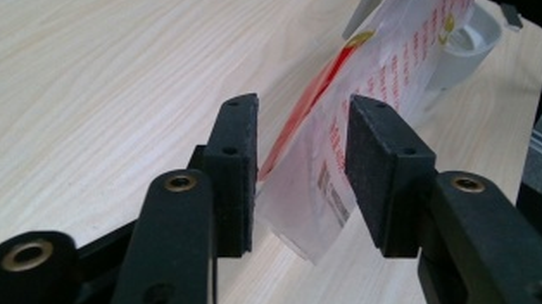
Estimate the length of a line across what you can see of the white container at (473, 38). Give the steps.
Actual span ≈ 7.3 cm
Edges: (432, 88), (491, 16)
Span in the image = sqrt((491 - 432)^2 + (88 - 16)^2) = 93 px
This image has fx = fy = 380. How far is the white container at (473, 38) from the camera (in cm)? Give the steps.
Distance = focal length * actual span / span in the image = 380 * 7.3 / 93 = 29.8 cm
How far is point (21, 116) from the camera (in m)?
0.276
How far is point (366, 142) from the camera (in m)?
0.093
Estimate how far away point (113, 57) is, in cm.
32.4
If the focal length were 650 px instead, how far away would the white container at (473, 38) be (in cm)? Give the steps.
Distance = focal length * actual span / span in the image = 650 * 7.3 / 93 = 51.0 cm
